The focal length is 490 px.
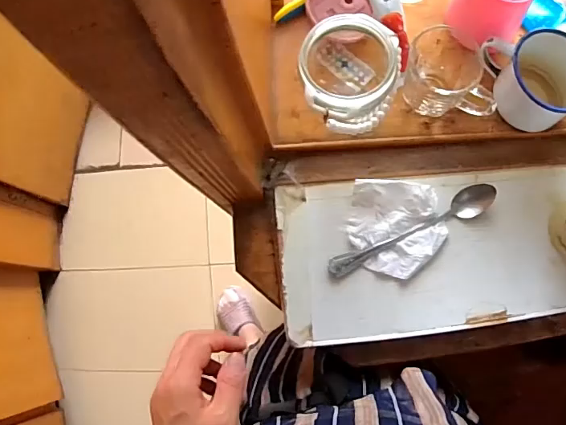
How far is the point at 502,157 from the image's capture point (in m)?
0.463

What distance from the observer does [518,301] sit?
17.34 inches

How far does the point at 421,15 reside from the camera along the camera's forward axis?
47.5 centimetres

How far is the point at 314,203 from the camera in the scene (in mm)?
474

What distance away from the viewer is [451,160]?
1.532 feet

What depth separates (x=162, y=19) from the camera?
17.0 cm

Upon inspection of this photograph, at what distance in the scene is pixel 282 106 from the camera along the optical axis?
48.5 centimetres

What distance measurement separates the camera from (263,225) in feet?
1.580

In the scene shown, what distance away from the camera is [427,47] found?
0.462 m
